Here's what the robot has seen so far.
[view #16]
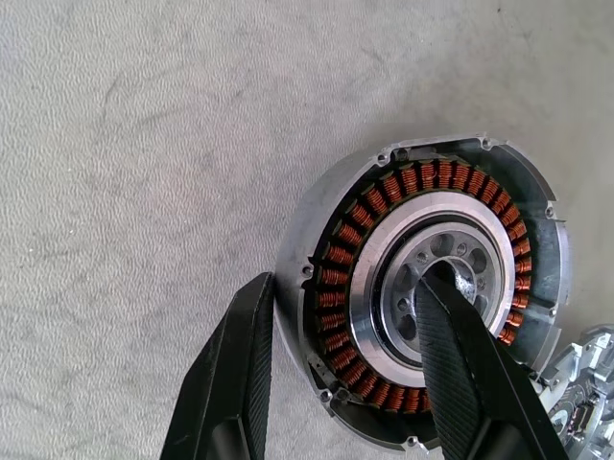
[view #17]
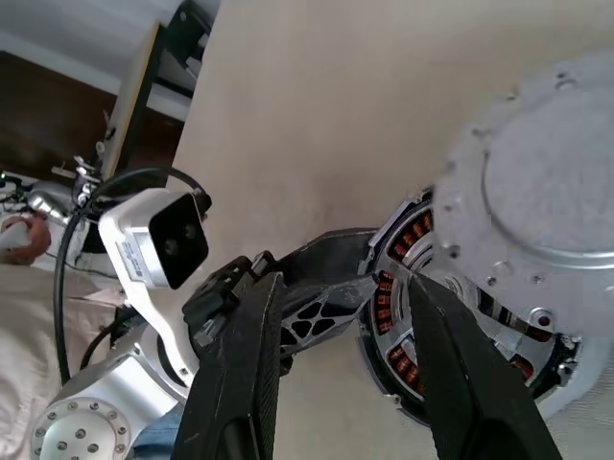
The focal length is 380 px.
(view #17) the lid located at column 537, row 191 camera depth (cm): 11
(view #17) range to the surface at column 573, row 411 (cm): 13
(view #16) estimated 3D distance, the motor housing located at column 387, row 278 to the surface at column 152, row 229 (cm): 7
